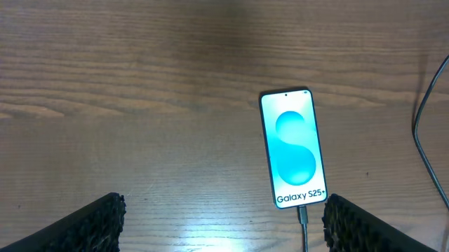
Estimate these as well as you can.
how far do I still have to push forward to be even with the phone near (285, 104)
Use cm. Approximately 22.3 cm
How far is the phone displaced sideways from the gripper fingers, in cm? Right: 8.2 cm
